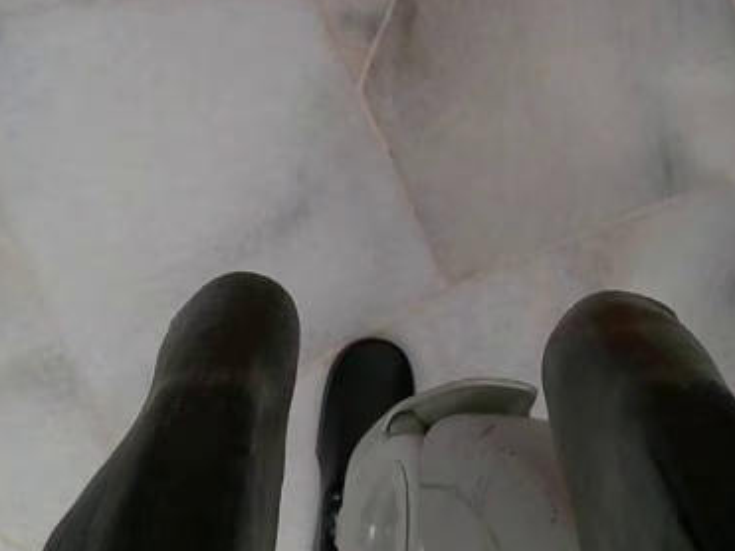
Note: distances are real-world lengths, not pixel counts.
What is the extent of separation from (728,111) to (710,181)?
60 mm

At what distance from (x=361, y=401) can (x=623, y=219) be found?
0.26 metres

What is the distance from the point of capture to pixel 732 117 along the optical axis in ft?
2.19

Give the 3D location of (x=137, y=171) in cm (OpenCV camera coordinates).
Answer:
(-18.0, -8.1, 63.0)

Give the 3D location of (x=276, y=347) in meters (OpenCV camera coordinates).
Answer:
(-0.011, 0.009, 0.097)

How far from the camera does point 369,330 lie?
2.094 feet

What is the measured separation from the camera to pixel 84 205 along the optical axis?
627 mm

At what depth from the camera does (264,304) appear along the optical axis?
0.10m

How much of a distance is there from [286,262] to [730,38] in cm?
41.1

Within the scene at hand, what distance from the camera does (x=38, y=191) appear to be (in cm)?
62.5

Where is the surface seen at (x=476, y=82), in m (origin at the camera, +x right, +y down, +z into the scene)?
(0.087, -0.155, 0.652)

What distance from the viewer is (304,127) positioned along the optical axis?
0.64m

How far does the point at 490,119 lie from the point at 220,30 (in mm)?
225

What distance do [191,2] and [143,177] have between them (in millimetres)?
143

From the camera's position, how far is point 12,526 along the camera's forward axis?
0.61m

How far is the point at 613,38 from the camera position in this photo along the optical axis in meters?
0.66

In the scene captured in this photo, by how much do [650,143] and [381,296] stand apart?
25.5cm

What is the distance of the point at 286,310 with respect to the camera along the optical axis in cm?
10.5
